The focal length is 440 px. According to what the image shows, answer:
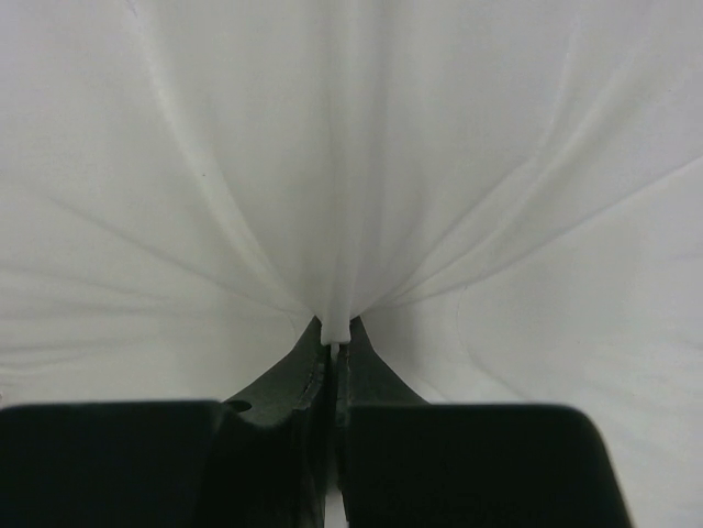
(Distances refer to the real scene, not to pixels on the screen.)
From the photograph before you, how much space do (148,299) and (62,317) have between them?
3.6cm

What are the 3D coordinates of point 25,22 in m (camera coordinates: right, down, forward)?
(-0.101, -0.076, 0.135)

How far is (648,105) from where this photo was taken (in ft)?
0.46

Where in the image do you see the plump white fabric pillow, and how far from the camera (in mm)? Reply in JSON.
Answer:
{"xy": [352, 155], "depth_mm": 142}

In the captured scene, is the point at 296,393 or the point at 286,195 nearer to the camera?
the point at 296,393

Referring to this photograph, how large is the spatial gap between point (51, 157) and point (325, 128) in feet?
0.31

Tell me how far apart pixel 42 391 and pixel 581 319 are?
0.699 ft

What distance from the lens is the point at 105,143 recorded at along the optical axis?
0.15 meters

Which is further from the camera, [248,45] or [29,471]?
[248,45]

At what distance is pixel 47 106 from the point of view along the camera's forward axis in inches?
5.67

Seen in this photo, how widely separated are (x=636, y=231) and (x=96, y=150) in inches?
7.57

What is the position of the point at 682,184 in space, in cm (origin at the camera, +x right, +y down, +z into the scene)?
(11.4, -2.8, 14.6)

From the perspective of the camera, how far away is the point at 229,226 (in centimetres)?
15.1

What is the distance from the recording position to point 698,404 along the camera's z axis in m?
0.16

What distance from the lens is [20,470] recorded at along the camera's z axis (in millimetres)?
31

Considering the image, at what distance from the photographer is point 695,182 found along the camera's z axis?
0.14 metres

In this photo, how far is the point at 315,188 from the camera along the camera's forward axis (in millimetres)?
146

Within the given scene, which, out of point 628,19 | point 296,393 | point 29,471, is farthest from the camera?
point 628,19
